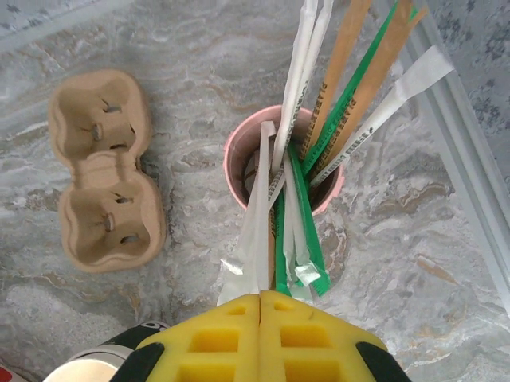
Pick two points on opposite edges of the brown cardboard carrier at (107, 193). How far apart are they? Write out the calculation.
True size ≈ 21.2 cm
Edges: (89, 72), (119, 269)
Size in pixels = √((119 - 89)² + (269 - 72)²) = 199 px
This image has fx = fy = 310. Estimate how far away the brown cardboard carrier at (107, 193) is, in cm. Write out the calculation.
Distance = focal length × true size / size in pixels = 310 × 21.2 / 199 = 33.0 cm
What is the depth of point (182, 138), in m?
0.372
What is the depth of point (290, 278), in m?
0.164
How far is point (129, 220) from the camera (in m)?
0.362
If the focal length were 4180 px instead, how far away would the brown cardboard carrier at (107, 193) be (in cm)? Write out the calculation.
Distance = focal length × true size / size in pixels = 4180 × 21.2 / 199 = 445.3 cm
